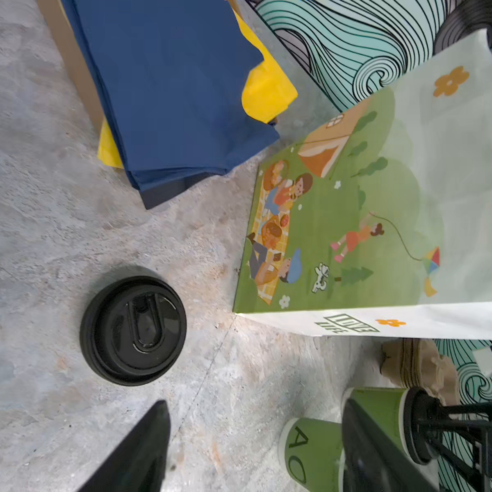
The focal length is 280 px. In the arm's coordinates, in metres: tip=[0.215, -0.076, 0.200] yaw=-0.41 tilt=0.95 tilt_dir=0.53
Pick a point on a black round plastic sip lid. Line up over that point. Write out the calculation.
Black round plastic sip lid: at (132, 333)
Where the gripper would land: (117, 367)
Gap right in the image ≈ 0.009 m
Gap up in the image ≈ 0.024 m
Image right, in the arm's axes = (cos(yaw), sin(yaw)) = (cos(-0.41), sin(-0.41)) = (0.917, -0.399)
Image up, in the arm's axes = (-sin(yaw), cos(yaw)) = (0.399, 0.917)
Move = gap right × image right + gap up × image up = 0.009 × (0.917, -0.399) + 0.024 × (0.399, 0.917) = (0.018, 0.018) m
Goal = tip + move = (0.215, -0.076) + (0.018, 0.018) = (0.233, -0.058) m
Length of the move = √(0.018² + 0.018²) = 0.025 m
Lined up before the move (within 0.02 m)? 0.025 ≥ 0.02, so no
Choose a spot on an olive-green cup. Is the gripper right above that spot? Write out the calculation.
Olive-green cup: at (310, 441)
Where the gripper would land: (117, 367)
Gap right in the image ≈ 0.211 m
Gap up in the image ≈ -0.090 m
Image right, in the arm's axes = (cos(yaw), sin(yaw)) = (cos(-0.41), sin(-0.41)) = (0.917, -0.399)
Image up, in the arm's axes = (-sin(yaw), cos(yaw)) = (0.399, 0.917)
Move = gap right × image right + gap up × image up = 0.211 × (0.917, -0.399) + (-0.090) × (0.399, 0.917) = (0.158, -0.167) m
Goal = tip + move = (0.215, -0.076) + (0.158, -0.167) = (0.373, -0.243) m
Length of the move = √(0.158² + (-0.167)²) = 0.230 m
Lined up (within 0.02 m)? 0.230 ≥ 0.02, so no
